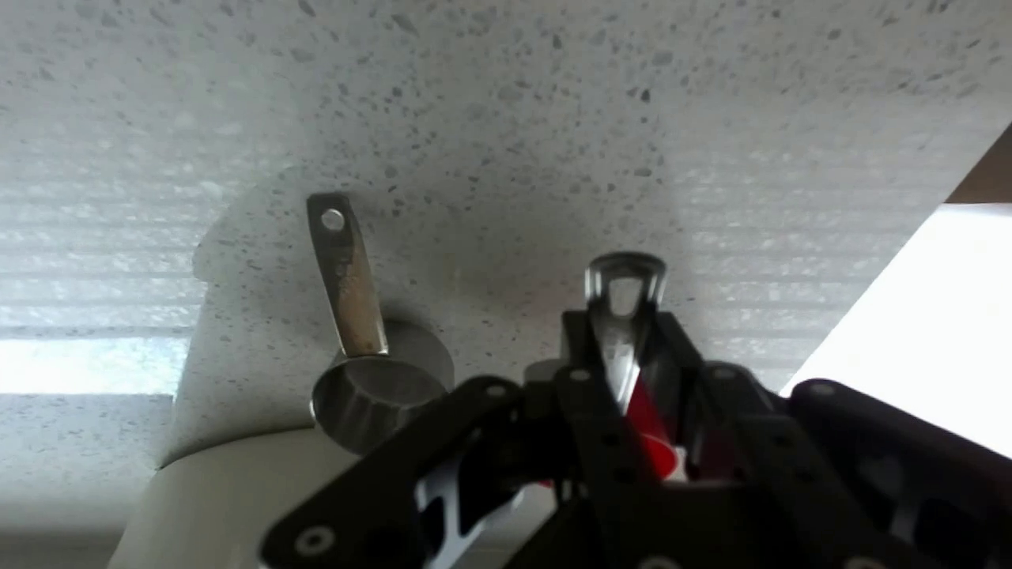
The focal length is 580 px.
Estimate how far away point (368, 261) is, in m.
0.225
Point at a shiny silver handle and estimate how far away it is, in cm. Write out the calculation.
Position in the image: (335, 235)
Edge pixels: (324, 282), (369, 269)
Apparent size = sqrt((369 - 324)^2 + (282 - 269)^2) = 47 px
True size: about 1.7 cm
Depth = focal length * true size / apparent size = 580 * 1.7 / 47 = 21.0 cm
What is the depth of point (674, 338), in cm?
14.8
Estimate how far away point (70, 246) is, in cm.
22.1
